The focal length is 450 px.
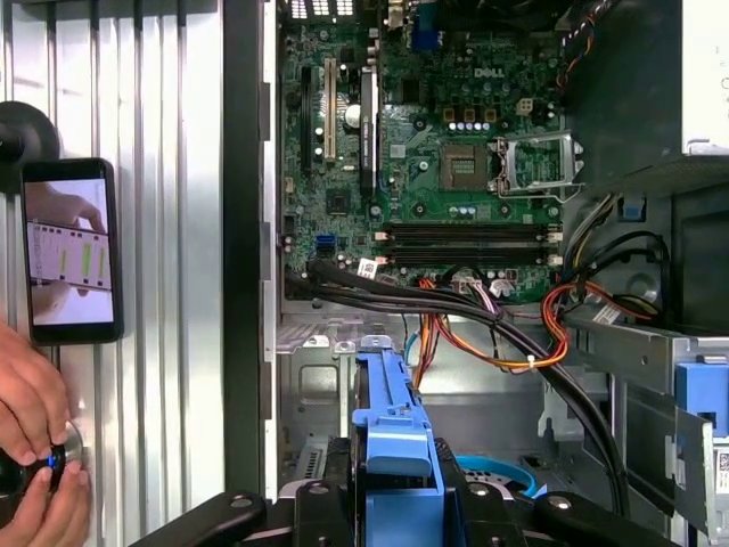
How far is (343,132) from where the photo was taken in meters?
0.39

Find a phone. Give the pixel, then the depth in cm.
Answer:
(70, 250), 40.0 cm

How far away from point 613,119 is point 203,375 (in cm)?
39.9

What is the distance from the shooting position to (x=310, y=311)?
15.97 inches

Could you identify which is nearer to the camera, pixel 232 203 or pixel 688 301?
pixel 232 203

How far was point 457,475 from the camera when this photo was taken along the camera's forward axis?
0.12 m

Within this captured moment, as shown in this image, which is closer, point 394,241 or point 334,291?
point 334,291

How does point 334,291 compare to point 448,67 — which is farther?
point 448,67

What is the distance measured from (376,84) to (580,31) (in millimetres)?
189

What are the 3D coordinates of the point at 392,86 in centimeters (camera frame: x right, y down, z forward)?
(2.4, -17.0, 39.6)

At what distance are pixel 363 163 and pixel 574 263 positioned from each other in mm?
205

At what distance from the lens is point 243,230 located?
240 mm

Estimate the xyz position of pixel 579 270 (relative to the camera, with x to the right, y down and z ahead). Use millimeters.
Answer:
(184, -7, 384)

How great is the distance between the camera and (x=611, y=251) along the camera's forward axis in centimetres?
40.7

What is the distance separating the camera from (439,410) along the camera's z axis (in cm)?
41.5

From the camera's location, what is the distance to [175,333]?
0.41m

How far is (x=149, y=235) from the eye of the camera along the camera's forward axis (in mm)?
413

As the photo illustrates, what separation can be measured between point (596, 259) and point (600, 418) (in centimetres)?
14.9
